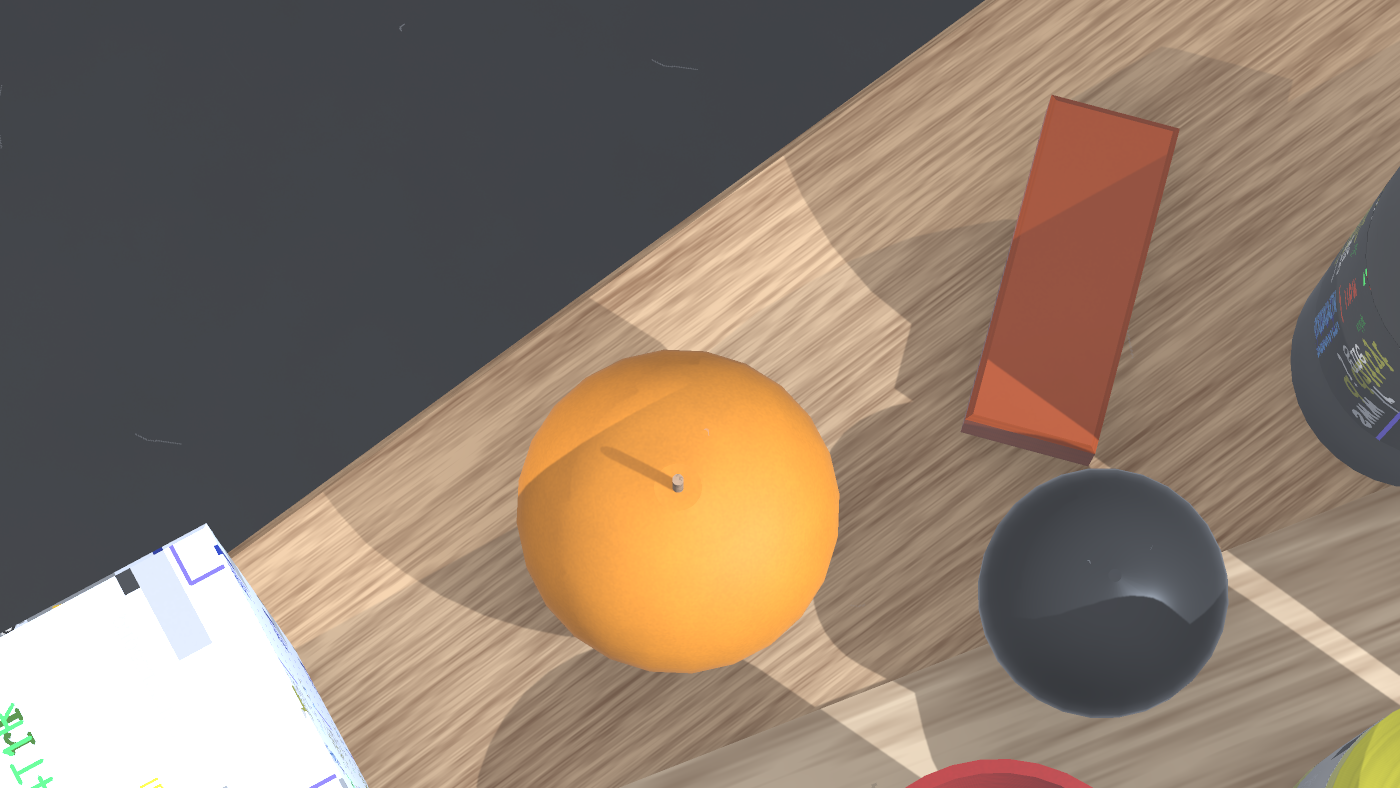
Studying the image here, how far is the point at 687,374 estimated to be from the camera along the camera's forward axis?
3.169 feet

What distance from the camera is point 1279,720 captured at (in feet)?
3.309

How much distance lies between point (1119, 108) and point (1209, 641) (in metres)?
0.141

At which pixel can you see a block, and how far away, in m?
[1070, 280], 1.009 m

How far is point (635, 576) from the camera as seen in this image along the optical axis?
95.3 centimetres

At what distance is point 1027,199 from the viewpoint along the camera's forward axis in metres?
1.013

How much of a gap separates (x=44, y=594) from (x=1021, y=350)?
86.3 cm

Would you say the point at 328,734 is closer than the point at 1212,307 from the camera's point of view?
Yes

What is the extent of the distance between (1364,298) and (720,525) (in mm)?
149

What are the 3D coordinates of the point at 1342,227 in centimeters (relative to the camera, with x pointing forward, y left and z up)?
(103.2, -15.3, 4.0)

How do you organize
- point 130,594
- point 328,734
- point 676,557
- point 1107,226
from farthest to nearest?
point 1107,226 > point 676,557 > point 328,734 > point 130,594

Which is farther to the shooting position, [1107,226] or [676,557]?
[1107,226]

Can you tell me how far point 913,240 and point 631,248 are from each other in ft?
2.598

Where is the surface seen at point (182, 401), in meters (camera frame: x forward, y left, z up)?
(1.805, 0.216, -0.003)

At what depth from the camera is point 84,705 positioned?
81.4 centimetres

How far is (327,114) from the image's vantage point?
1828 millimetres

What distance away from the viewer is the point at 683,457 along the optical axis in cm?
95.3

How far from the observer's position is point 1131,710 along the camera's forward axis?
0.976 meters
